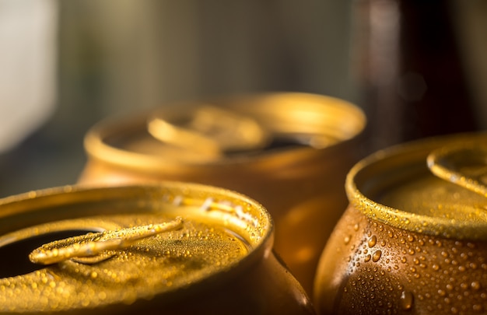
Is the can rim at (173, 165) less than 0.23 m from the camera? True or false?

true

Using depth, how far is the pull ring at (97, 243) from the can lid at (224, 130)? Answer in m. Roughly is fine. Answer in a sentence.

The straight-line distance between the pull ring at (97, 243) and the can lid at (224, 130) is 0.08 m.

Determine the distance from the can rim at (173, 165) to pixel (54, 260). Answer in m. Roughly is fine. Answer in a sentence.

Between the can rim at (173, 165) and pixel (54, 260), the distance is 0.04 m.

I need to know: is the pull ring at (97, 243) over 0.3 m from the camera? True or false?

false

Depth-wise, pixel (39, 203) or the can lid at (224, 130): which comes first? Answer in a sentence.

Measured from the camera, the closer of pixel (39, 203) and the can lid at (224, 130) is pixel (39, 203).

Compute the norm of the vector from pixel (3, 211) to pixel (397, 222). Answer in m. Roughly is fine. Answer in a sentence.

The estimated distance from pixel (397, 222) to pixel (3, 211) is 0.06 m.

